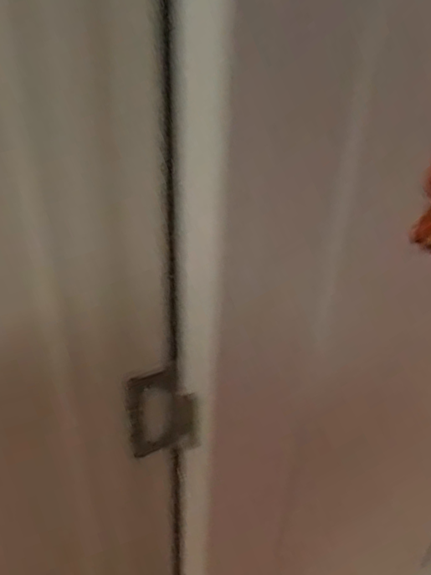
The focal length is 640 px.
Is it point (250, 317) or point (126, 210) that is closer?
point (126, 210)

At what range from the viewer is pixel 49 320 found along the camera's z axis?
46.5 cm

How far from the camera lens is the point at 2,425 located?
0.529 m

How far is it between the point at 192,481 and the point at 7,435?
0.568 ft

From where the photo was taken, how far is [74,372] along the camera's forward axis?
510mm

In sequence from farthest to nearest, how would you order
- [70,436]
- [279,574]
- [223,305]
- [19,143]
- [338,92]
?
[279,574], [70,436], [223,305], [338,92], [19,143]

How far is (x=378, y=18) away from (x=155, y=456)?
0.402 metres

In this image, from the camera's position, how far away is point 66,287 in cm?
44.5

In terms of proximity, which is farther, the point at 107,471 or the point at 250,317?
the point at 107,471

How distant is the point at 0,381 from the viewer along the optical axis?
0.498m

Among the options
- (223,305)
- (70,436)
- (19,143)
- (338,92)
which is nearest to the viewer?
(19,143)

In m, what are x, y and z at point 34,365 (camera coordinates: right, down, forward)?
(-0.137, 0.060, 0.495)

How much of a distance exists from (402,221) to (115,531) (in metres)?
0.400

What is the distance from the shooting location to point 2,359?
1.586ft

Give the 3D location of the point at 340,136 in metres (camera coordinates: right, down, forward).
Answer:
(0.088, -0.105, 0.451)

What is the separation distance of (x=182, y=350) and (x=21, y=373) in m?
0.124

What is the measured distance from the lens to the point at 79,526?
1.988ft

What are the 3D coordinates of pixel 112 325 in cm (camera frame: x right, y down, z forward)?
(-7.7, 2.9, 48.8)

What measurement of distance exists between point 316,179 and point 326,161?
0.015 metres

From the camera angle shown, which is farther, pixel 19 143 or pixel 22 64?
pixel 19 143

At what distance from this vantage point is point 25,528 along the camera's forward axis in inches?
23.20

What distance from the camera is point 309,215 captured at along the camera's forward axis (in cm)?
48.4

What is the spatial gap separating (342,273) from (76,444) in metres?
0.276
